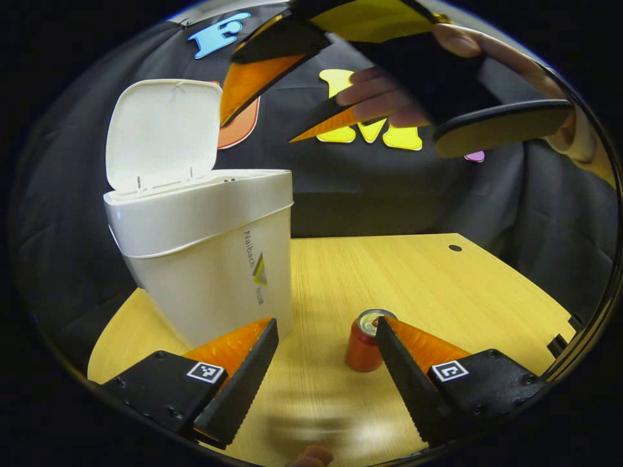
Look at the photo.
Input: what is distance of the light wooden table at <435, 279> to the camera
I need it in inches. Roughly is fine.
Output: Approximately 18 in
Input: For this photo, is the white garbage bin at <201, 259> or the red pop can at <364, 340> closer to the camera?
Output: The white garbage bin
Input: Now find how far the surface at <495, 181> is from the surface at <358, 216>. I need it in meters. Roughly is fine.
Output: Approximately 0.68 m
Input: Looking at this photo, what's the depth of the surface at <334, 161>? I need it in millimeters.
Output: Approximately 565 mm
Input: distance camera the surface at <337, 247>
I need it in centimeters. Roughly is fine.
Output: Approximately 63 cm
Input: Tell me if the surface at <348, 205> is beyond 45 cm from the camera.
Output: Yes
